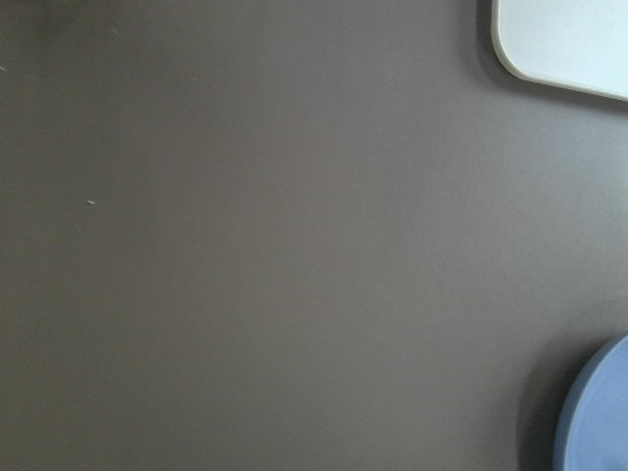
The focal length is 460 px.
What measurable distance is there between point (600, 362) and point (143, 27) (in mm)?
407

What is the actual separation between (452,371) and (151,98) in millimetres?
280

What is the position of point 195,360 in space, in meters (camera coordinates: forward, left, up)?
(0.281, 0.073, -0.075)

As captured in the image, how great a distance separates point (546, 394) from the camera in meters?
0.370

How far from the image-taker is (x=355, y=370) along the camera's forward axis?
12.43 inches

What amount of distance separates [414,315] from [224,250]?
0.474 feet

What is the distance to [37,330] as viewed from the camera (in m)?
0.254

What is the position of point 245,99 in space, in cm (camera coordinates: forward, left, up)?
(29.1, 4.4, 8.9)

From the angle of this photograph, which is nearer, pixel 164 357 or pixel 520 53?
pixel 164 357

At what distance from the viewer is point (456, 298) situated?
1.123 ft

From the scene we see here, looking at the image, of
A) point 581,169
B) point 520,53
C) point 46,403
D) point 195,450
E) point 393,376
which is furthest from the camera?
point 581,169

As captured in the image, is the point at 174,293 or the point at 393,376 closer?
the point at 174,293

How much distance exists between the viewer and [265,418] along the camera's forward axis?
295 mm

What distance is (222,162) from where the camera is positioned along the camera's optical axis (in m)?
0.287

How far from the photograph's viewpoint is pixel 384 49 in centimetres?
32.3

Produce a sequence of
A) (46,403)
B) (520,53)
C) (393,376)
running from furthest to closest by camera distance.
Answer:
1. (520,53)
2. (393,376)
3. (46,403)

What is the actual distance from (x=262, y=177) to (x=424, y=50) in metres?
0.155

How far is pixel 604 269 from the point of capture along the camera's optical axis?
0.391 m

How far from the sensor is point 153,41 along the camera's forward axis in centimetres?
27.3

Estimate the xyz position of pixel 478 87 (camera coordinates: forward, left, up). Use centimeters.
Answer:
(34.9, -12.5, 11.5)

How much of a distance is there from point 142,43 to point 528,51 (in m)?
0.286

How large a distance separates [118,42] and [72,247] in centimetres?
12.2

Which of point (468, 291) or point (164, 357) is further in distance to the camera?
point (468, 291)
